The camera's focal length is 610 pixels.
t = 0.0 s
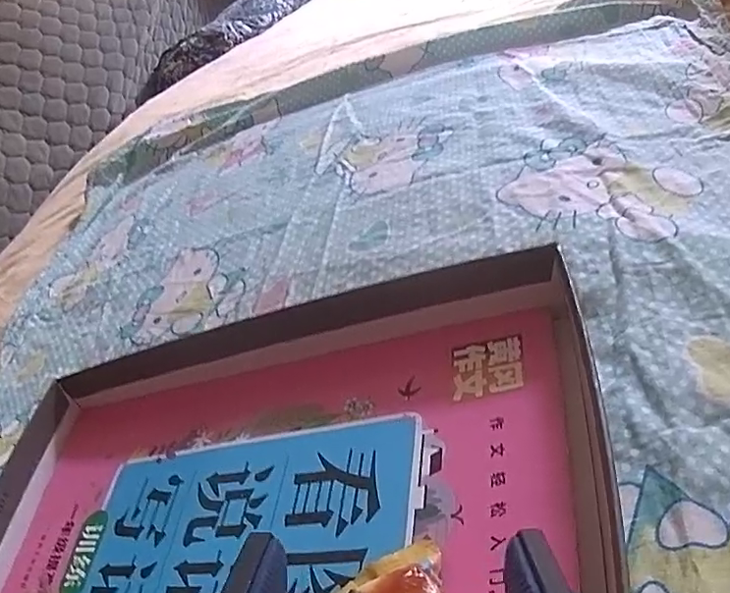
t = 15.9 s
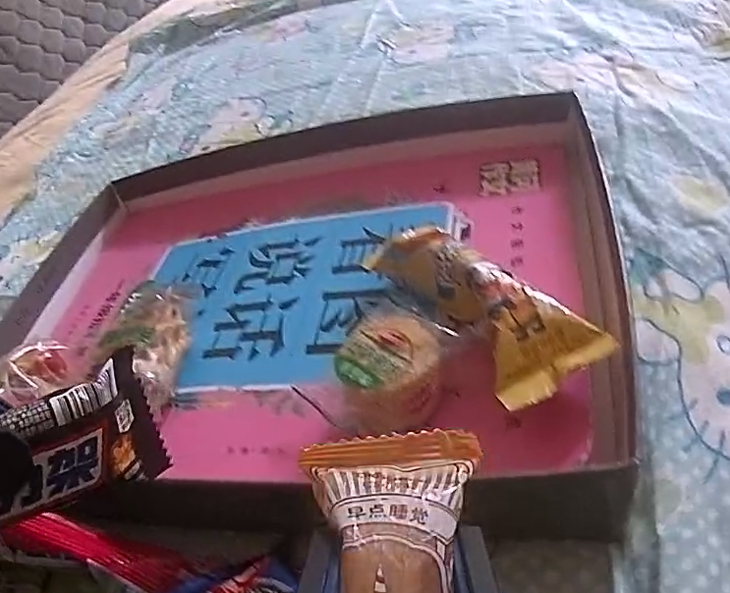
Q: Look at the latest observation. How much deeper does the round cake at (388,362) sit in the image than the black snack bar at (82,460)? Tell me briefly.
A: Roughly 47 mm.
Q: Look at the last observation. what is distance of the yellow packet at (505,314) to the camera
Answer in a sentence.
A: The depth is 185 mm.
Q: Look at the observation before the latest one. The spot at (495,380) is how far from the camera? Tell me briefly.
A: 237 mm, roughly.
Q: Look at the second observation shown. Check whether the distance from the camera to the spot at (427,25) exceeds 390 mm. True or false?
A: true
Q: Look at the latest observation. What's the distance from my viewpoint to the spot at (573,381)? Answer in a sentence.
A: The depth is 184 mm.
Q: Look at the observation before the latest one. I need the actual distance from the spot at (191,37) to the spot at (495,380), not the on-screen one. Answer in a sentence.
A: The distance is about 1152 mm.
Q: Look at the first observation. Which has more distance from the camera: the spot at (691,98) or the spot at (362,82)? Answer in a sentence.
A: I think the spot at (362,82).
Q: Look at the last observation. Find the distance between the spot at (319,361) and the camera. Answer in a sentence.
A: That's 237 mm.
